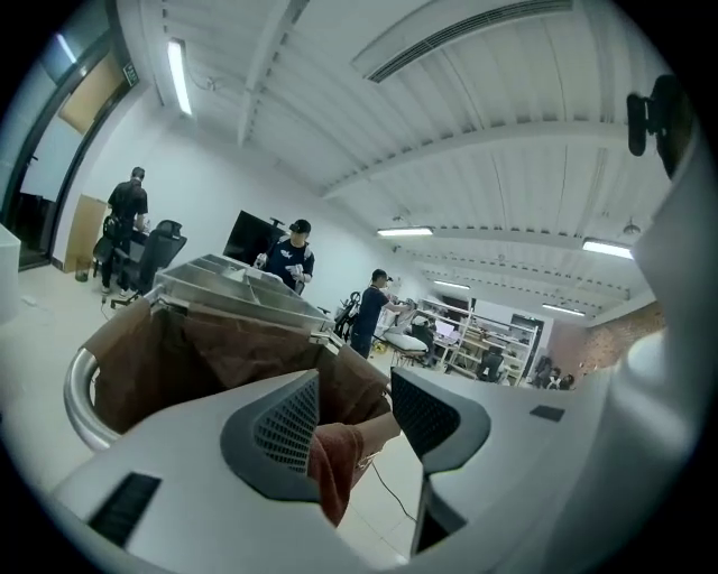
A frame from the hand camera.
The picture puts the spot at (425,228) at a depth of 2.7 metres.
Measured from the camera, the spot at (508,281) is 4.0 metres away.
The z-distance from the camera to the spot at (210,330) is 0.3 metres.
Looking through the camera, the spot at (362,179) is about 2.3 metres away.
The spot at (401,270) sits 5.5 metres from the camera.
